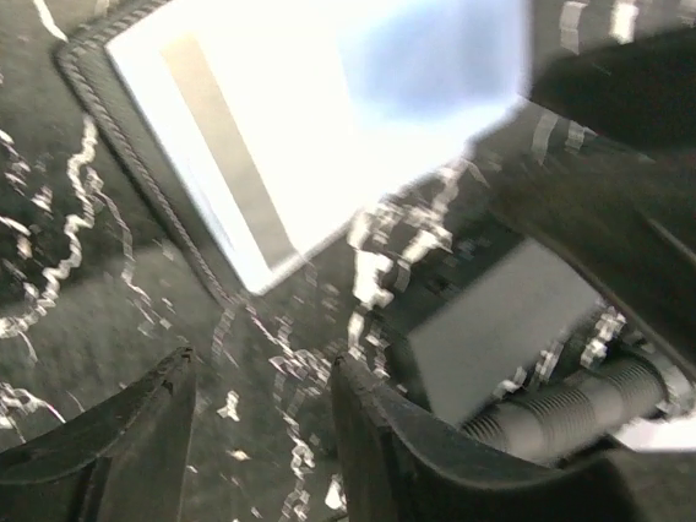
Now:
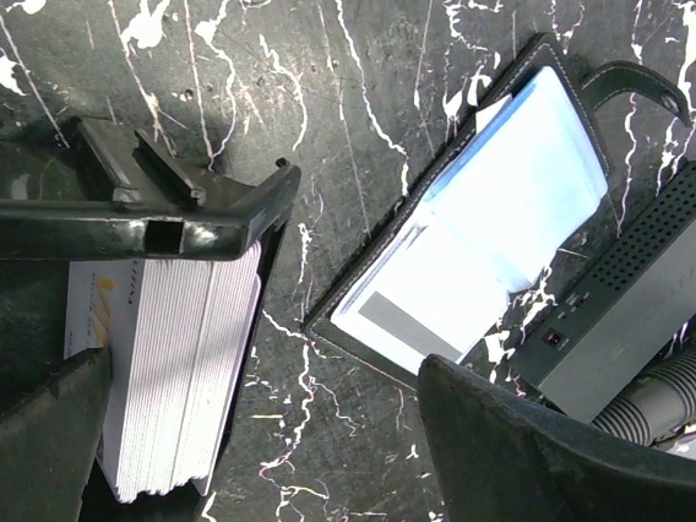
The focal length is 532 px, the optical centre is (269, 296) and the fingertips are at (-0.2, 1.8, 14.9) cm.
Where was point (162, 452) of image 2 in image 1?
out of view
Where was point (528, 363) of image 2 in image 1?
[399, 313]
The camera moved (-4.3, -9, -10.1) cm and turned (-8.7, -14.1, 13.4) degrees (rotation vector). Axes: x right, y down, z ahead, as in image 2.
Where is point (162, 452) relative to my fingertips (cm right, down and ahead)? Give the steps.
Same point in image 1: out of view, so can't triangulate
Depth ≈ 15.8 cm
Right of the camera = (x − centre x) × depth ÷ focal length = (162 − 269) × 15.8 ÷ 532 = -3.2 cm
Down from the camera = (y − centre y) × depth ÷ focal length = (452 − 296) × 15.8 ÷ 532 = 4.6 cm
Offset = (right, down, depth) − fingertips = (-3.2, 4.6, 15.8) − (-0.2, 1.8, 14.9) = (-3.0, 2.8, 0.9) cm
Is that point where the fingertips would close? no
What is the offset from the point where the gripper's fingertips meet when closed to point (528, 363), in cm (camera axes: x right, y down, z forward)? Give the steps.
Same point in image 1: (399, 313)
Lens distortion: small
Corrected for the turn = (399, 313) rotated by (8.7, 14.1, -13.4) degrees = (542, 179)
Parallax in y = 179 − 363 = -184 px
Pixels from centre = 179 − 296 = -117 px
Depth = (focal length × move down − pixels from centre × move ahead) ÷ parallax = (532 × (-9) − (-117) × (-10.1)) ÷ (-184) = (-4788 − 1181.7) ÷ (-184) = -5969.7 ÷ (-184) = 32.4 cm
Right of the camera = (x − centre x) × depth ÷ focal length = (528 − 269) × 32.4 ÷ 532 = 15.8 cm
Down from the camera = (y − centre y) × depth ÷ focal length = (363 − 296) × 32.4 ÷ 532 = 4.1 cm
Offset = (right, down, depth) − fingertips = (15.8, 4.1, 32.4) − (-0.2, 1.8, 14.9) = (16.0, 2.3, 17.5) cm
Is that point where the fingertips would close? no
